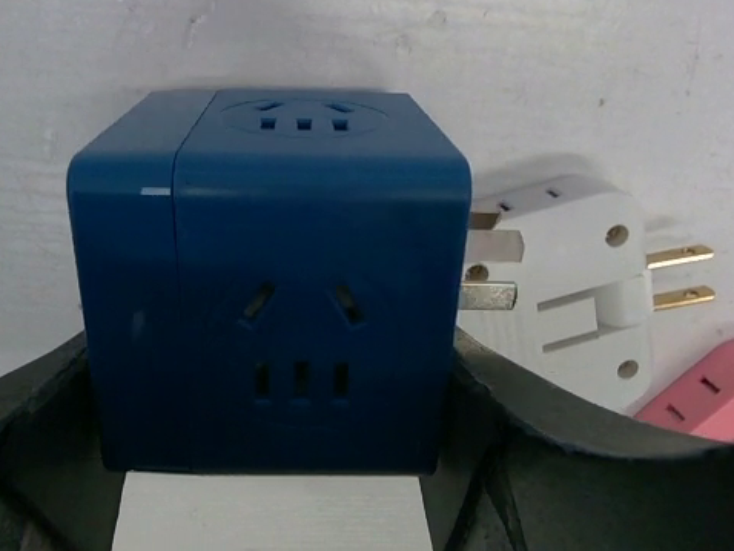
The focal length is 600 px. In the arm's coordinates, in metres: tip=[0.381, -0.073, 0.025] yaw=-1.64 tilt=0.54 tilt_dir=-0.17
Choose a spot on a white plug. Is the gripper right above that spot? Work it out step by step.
White plug: pixel (573, 329)
Where the gripper would land: (276, 303)
Gap right in the image ~ 0.077 m
Gap up in the image ~ -0.008 m
Image right, in the arm's axes = (cos(yaw), sin(yaw)) = (cos(-1.64), sin(-1.64)) = (-0.069, -0.998)
Image up, in the arm's axes = (-sin(yaw), cos(yaw)) = (0.998, -0.069)
Move = gap right * image right + gap up * image up = 0.077 * (-0.069, -0.998) + (-0.008) * (0.998, -0.069) = (-0.013, -0.076) m
Goal = tip + move = (0.381, -0.073) + (-0.013, -0.076) = (0.368, -0.149) m
Length of the move = sqrt((-0.013)**2 + (-0.076)**2) = 0.077 m
Lined up (within 0.02 m)? 0.077 >= 0.02, so no
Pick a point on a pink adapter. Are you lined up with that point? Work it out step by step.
Pink adapter: pixel (731, 398)
Where the gripper would land: (276, 303)
Gap right in the image ~ 0.127 m
Gap up in the image ~ -0.032 m
Image right, in the arm's axes = (cos(yaw), sin(yaw)) = (cos(-1.64), sin(-1.64)) = (-0.069, -0.998)
Image up, in the arm's axes = (-sin(yaw), cos(yaw)) = (0.998, -0.069)
Move = gap right * image right + gap up * image up = 0.127 * (-0.069, -0.998) + (-0.032) * (0.998, -0.069) = (-0.041, -0.125) m
Goal = tip + move = (0.381, -0.073) + (-0.041, -0.125) = (0.340, -0.198) m
Length of the move = sqrt((-0.041)**2 + (-0.125)**2) = 0.132 m
Lined up (within 0.02 m)? 0.132 >= 0.02, so no
